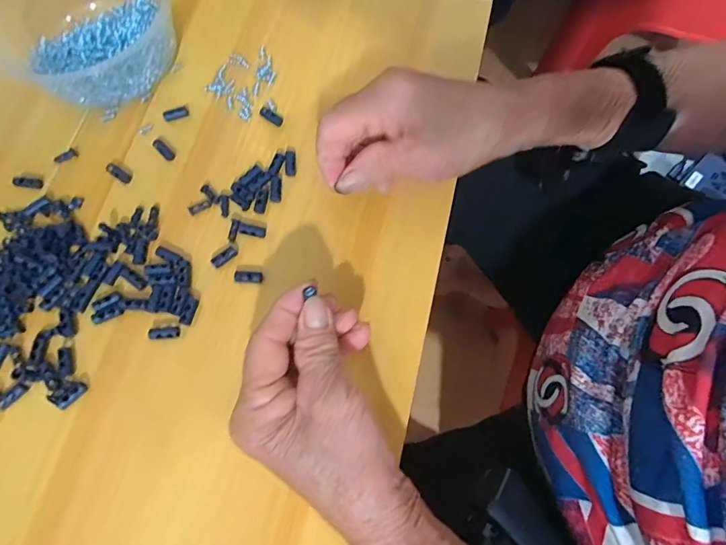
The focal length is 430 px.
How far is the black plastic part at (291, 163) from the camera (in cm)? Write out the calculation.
Edges: (290, 149), (291, 176)
True size ≈ 2.0 cm
Apparent size = √((291 − 290)² + (176 − 149)²) = 27 px
Depth = focal length × true size ÷ apparent size = 430 × 2.0 ÷ 27 = 31.9 cm
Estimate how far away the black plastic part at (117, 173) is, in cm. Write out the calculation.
Edges: (107, 164), (131, 180)
True size ≈ 2.1 cm
Apparent size = √((131 − 107)² + (180 − 164)²) = 29 px
Depth = focal length × true size ÷ apparent size = 430 × 2.1 ÷ 29 = 31.1 cm
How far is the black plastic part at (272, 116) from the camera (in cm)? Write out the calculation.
Edges: (260, 109), (282, 124)
True size ≈ 2.1 cm
Apparent size = √((282 − 260)² + (124 − 109)²) = 27 px
Depth = focal length × true size ÷ apparent size = 430 × 2.1 ÷ 27 = 33.4 cm
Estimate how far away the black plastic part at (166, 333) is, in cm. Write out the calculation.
Edges: (147, 333), (180, 331)
True size ≈ 2.2 cm
Apparent size = √((180 − 147)² + (333 − 331)²) = 33 px
Depth = focal length × true size ÷ apparent size = 430 × 2.2 ÷ 33 = 28.7 cm
